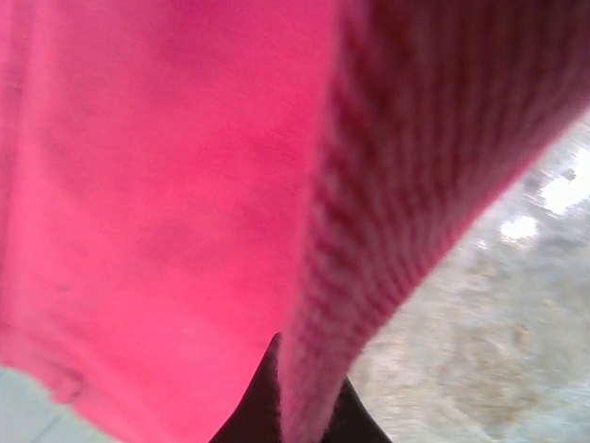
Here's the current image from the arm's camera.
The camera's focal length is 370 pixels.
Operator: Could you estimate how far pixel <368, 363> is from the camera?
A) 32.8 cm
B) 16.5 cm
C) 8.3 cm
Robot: B) 16.5 cm
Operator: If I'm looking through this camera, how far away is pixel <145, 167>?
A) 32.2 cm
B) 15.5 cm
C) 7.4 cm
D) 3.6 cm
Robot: B) 15.5 cm
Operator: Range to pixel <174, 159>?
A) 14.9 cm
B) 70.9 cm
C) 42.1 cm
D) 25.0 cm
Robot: A) 14.9 cm
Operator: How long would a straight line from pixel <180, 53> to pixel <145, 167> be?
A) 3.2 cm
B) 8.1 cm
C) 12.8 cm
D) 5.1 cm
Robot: D) 5.1 cm
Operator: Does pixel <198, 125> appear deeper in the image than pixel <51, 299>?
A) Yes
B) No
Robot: B) No
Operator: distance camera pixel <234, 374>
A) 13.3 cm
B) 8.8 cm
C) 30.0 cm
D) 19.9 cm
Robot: D) 19.9 cm
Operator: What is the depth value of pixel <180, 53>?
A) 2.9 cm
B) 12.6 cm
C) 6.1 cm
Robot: B) 12.6 cm
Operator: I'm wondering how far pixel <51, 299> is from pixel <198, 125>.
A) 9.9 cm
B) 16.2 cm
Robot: B) 16.2 cm
